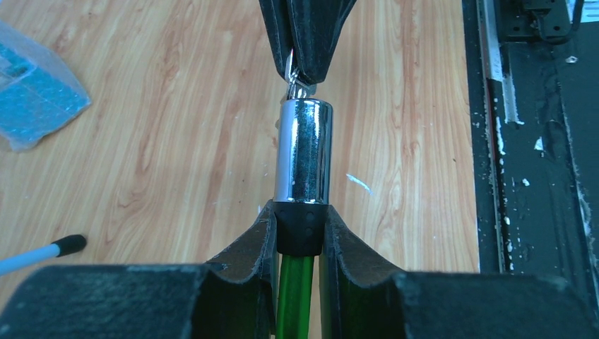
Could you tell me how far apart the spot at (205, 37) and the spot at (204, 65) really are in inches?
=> About 1.8 inches
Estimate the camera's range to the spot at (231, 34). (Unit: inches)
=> About 15.9 inches
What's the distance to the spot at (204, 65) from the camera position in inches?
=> About 15.4 inches
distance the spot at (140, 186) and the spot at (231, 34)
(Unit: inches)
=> About 8.9 inches
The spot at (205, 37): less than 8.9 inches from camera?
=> No
